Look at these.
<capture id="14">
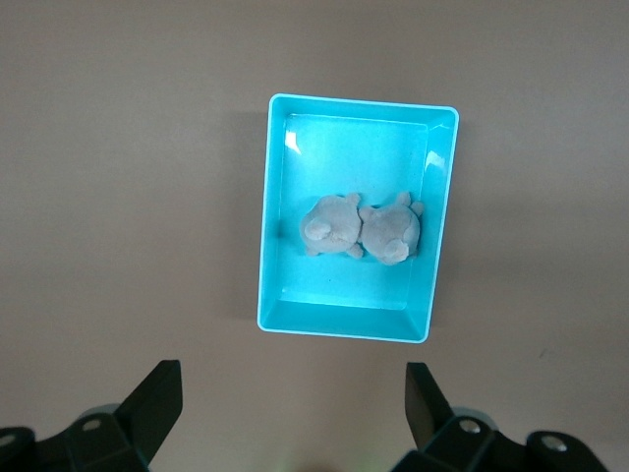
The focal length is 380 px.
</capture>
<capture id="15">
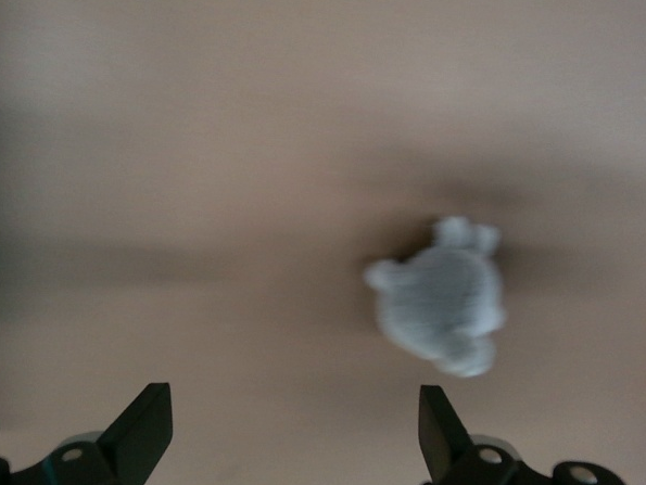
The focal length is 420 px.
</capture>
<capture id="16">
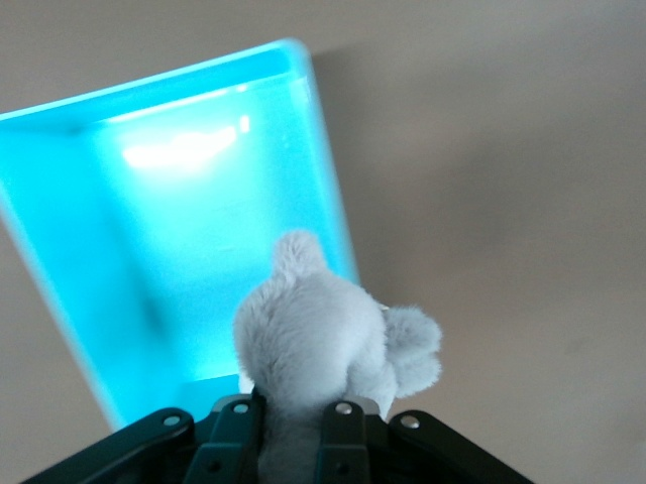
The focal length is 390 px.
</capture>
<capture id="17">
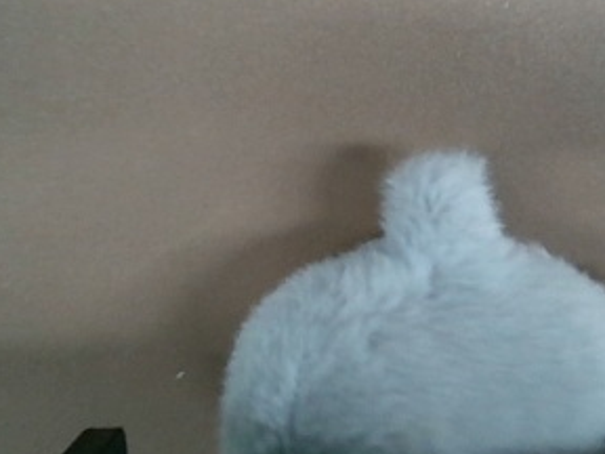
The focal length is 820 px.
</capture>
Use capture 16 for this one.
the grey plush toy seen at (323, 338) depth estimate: 15.3 cm.
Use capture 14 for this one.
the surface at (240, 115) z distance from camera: 58.2 cm.
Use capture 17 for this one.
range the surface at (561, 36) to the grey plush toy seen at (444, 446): 9.1 cm.
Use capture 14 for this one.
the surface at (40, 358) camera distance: 66.4 cm.
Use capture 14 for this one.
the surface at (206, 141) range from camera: 59.0 cm.
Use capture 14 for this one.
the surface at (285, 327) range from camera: 55.0 cm.
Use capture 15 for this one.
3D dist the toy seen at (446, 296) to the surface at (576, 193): 15.4 cm.
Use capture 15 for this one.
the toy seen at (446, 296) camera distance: 31.2 cm.
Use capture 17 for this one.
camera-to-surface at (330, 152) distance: 17.6 cm.
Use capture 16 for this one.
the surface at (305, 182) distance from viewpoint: 38.4 cm.
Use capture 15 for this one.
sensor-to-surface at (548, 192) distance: 35.1 cm.
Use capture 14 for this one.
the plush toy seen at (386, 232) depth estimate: 54.2 cm.
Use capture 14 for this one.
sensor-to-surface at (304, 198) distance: 60.6 cm.
